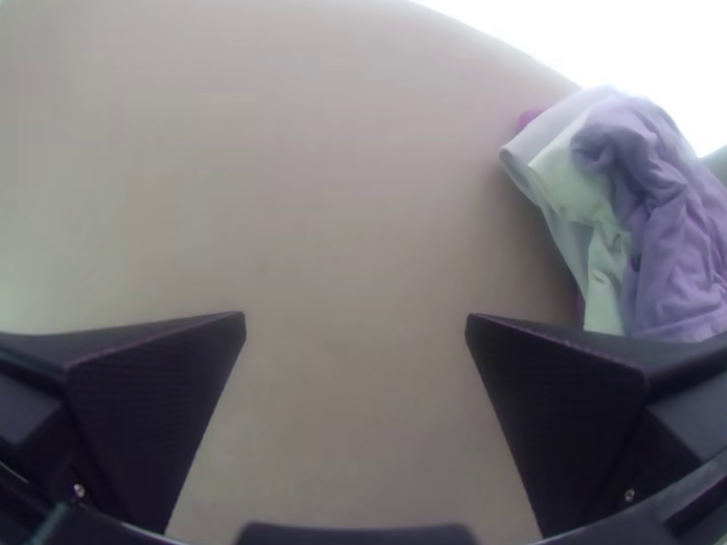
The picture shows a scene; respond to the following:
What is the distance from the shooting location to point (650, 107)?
0.706 feet

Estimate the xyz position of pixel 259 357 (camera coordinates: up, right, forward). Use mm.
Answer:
(-70, -83, 277)

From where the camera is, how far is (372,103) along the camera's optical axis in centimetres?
32.2

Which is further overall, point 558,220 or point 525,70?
point 525,70

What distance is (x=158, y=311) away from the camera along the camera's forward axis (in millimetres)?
269

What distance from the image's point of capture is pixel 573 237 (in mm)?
282

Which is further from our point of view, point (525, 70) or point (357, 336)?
point (525, 70)

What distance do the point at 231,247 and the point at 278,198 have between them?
5.8 centimetres

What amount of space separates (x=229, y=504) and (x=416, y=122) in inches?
15.69

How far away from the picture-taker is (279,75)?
0.312m

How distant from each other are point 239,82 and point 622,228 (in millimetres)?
377

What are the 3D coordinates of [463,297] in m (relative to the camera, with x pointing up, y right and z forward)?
(-0.023, 0.088, 0.308)

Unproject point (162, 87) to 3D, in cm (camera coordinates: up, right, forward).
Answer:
(18.5, -20.9, 29.2)

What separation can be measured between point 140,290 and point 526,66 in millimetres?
492

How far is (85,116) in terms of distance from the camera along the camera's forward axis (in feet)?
0.902

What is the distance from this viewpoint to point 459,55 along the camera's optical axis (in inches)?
13.69

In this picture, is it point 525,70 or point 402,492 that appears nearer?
point 402,492

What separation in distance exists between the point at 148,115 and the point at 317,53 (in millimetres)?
188

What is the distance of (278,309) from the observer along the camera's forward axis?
285 mm

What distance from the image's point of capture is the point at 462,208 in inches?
12.58

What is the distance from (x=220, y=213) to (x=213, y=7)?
0.878 feet
